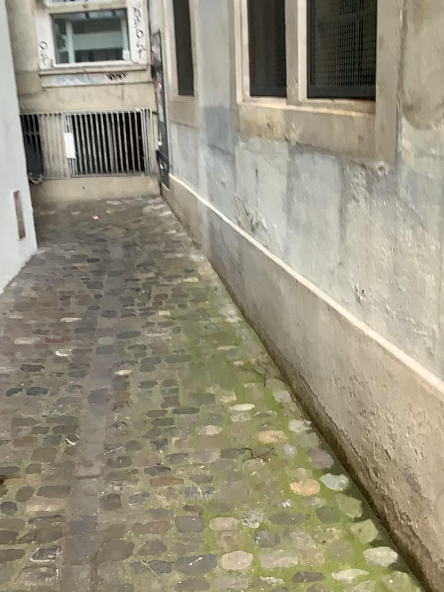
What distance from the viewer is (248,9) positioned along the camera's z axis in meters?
3.19

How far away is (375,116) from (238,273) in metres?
1.81

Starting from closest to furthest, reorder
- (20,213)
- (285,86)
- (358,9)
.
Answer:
1. (358,9)
2. (285,86)
3. (20,213)

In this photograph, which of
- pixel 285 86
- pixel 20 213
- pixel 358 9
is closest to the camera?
pixel 358 9

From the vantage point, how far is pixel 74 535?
2.11m

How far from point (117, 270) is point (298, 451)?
2.18 metres

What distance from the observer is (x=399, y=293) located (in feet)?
6.16

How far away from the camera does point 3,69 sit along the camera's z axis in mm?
4615

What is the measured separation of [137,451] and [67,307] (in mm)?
1480

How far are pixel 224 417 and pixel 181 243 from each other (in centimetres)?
228

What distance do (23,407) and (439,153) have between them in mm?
1913

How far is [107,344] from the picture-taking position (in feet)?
11.0

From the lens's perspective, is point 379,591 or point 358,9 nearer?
point 379,591

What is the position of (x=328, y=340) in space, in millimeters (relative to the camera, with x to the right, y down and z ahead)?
(358, 151, 2420)

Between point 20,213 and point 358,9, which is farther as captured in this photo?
point 20,213

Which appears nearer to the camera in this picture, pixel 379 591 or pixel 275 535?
pixel 379 591

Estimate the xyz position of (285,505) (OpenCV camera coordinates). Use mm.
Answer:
(193, 640, 2206)

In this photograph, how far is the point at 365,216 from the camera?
204 centimetres

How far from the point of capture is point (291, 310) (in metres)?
2.78

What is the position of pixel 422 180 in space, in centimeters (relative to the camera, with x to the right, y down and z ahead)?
(46, -27, 167)

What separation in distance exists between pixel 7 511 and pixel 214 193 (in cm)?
226

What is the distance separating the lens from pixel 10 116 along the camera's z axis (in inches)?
184

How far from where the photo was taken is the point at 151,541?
2.07 meters
